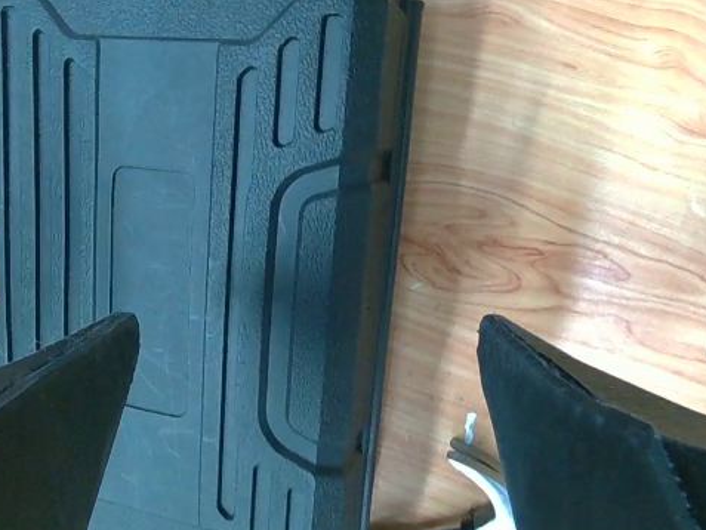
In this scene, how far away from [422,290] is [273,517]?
9.9 cm

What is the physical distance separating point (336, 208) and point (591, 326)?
0.11 metres

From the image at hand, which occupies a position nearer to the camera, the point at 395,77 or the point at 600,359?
the point at 395,77

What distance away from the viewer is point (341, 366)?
178 mm

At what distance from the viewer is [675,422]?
8.1 cm

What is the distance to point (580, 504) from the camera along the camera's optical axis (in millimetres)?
93

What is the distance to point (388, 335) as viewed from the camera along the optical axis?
0.22m

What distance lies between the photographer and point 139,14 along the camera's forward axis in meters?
0.17

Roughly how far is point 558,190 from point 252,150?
113 mm

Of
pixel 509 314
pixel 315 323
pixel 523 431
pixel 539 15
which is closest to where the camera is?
pixel 523 431

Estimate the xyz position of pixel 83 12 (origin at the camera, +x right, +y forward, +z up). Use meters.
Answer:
(-0.083, 0.172, 0.078)

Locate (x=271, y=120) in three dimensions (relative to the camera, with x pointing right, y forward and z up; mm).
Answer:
(-23, 163, 41)

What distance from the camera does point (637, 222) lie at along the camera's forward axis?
0.676 feet

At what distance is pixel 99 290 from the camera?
18.7 centimetres

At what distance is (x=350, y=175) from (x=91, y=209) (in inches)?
3.43

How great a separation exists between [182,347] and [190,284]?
0.02m

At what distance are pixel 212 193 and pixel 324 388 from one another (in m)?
0.07

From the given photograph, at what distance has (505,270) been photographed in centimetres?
22.0

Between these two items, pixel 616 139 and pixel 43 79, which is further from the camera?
pixel 616 139

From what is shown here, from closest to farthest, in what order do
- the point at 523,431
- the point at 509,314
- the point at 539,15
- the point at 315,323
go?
the point at 523,431 → the point at 315,323 → the point at 539,15 → the point at 509,314

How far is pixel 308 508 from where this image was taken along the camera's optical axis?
0.602ft

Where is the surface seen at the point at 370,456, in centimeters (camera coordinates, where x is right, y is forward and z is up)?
(0.6, 20.8, -6.9)

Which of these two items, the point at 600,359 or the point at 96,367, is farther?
the point at 600,359
